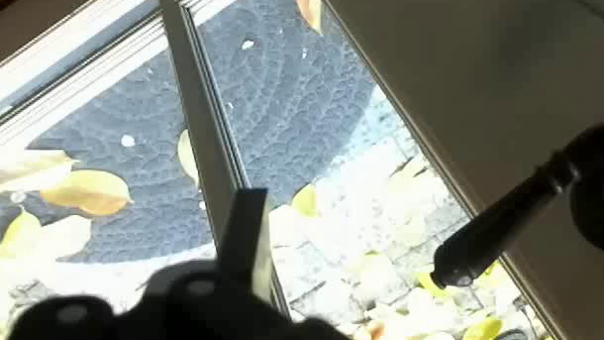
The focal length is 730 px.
(1) At what distance from the camera does the dark lever handle at pixel column 522, row 211 appear? A rough figure will do.
Solution: Approx. 30 cm
(2) At what distance from the camera does the surface at column 235, row 83 appear? A rough figure will do.
Solution: Approx. 71 cm
(3) At what distance from the camera does the surface at column 164, row 306 appear? A rough figure will do.
Solution: Approx. 12 cm
(4) At what distance from the camera does the surface at column 538, row 307 appear? A rough figure will do.
Solution: Approx. 36 cm
(5) At what distance from the camera does the surface at column 436, row 54 appear? A rough figure will do.
Solution: Approx. 51 cm
(6) At what distance from the camera does the surface at column 462, row 0 appear? A rough figure will do.
Solution: Approx. 53 cm
(7) What's the depth of the surface at column 477, row 112 in this frame? A rough figure will do.
Solution: Approx. 45 cm
(8) Quick one: depth of the surface at column 227, row 250? A rough figure will do.
Solution: Approx. 13 cm
